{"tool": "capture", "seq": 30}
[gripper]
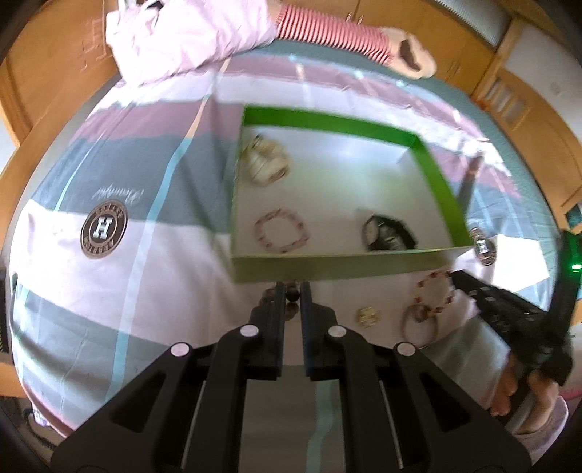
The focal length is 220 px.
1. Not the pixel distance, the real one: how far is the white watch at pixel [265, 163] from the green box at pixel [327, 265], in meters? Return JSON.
{"answer_m": 0.135}
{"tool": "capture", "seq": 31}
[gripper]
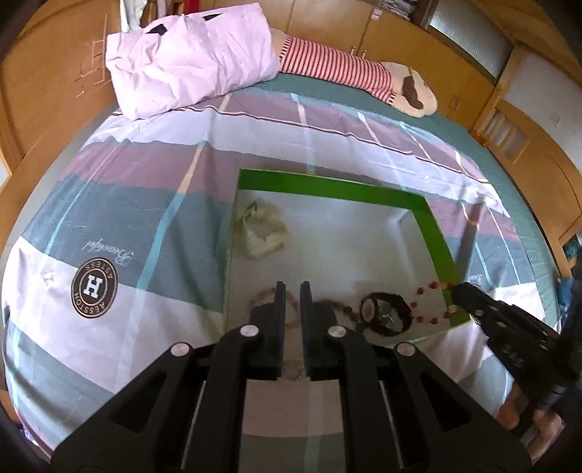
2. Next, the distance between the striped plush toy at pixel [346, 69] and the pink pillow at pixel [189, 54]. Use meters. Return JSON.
{"answer_m": 0.671}
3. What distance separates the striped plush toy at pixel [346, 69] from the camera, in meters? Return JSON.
{"answer_m": 0.758}
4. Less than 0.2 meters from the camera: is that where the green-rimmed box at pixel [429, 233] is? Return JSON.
{"answer": false}
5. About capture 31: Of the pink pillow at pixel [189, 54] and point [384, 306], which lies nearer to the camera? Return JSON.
{"answer": "point [384, 306]"}
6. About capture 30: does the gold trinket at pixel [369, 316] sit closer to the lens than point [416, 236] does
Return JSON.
{"answer": true}
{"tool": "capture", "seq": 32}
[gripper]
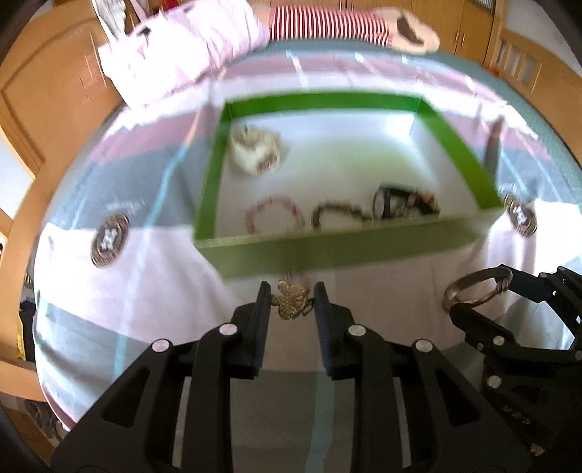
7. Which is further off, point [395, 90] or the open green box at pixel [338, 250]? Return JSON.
{"answer": "point [395, 90]"}
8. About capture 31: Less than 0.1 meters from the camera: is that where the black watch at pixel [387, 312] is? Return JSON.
{"answer": false}
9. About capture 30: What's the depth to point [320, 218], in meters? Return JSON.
{"answer_m": 0.274}
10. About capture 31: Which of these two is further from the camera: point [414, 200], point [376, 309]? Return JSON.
{"answer": "point [414, 200]"}
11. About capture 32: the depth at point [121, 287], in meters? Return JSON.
{"answer_m": 0.200}
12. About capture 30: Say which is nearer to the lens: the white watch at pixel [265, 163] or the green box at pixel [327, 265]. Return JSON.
{"answer": "green box"}
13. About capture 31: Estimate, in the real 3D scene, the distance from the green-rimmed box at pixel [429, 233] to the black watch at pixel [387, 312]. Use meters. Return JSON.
{"answer_m": 0.142}
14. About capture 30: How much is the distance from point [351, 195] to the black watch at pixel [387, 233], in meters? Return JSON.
{"answer_m": 0.079}
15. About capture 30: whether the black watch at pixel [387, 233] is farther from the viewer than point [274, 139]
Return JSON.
{"answer": false}
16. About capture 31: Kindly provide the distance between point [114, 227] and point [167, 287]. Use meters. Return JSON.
{"answer_m": 0.130}
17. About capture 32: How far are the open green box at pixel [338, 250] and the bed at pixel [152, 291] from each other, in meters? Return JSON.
{"answer_m": 0.190}
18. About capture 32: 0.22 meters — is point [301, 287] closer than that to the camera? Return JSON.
{"answer": true}
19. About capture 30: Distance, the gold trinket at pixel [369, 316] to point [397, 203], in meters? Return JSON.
{"answer_m": 0.178}
